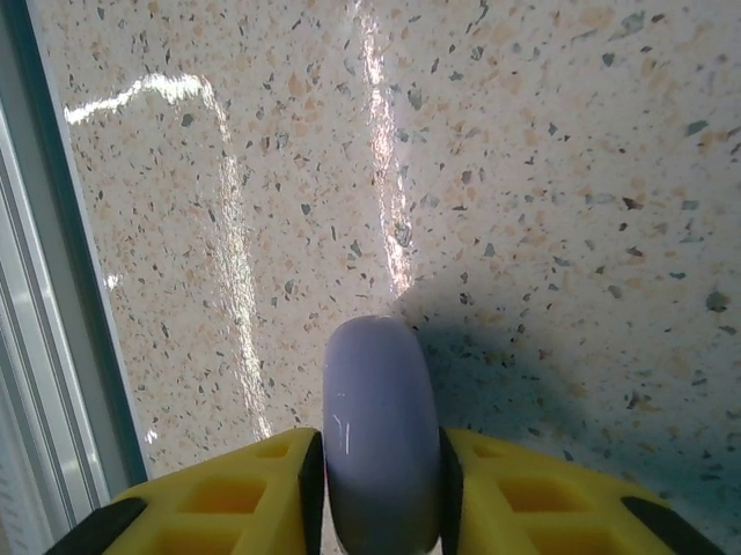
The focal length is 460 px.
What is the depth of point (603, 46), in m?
0.080
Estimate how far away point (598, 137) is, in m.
0.083
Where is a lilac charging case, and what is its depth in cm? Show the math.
Position in the image: (380, 421)
Edges: (323, 435), (439, 435)
Apparent span = 439 − 323 = 116 px
Real span ≈ 2.0 cm
Distance from the camera = focal length × real span / apparent span = 460 × 2.0 / 116 = 7.9 cm
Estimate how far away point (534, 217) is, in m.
0.092
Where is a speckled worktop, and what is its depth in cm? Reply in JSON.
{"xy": [521, 150], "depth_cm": 9.0}
